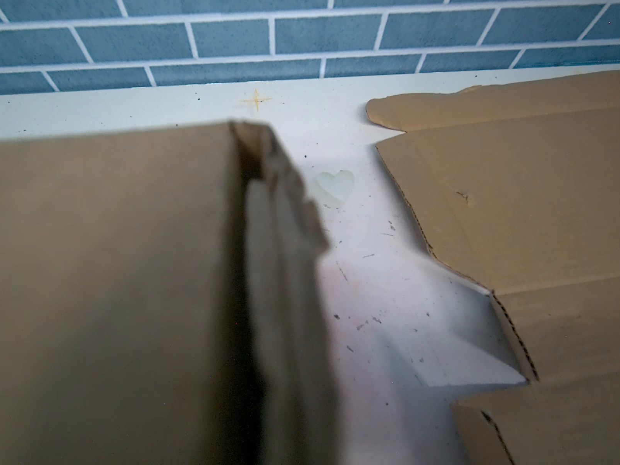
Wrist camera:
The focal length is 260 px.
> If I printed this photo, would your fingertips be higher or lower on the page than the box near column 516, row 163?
Lower.
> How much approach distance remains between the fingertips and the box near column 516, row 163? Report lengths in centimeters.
18.2 centimeters.
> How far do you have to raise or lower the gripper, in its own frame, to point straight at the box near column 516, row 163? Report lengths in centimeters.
4.1 centimeters up.
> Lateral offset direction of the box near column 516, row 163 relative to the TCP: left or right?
Right.
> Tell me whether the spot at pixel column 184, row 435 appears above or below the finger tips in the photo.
Below.
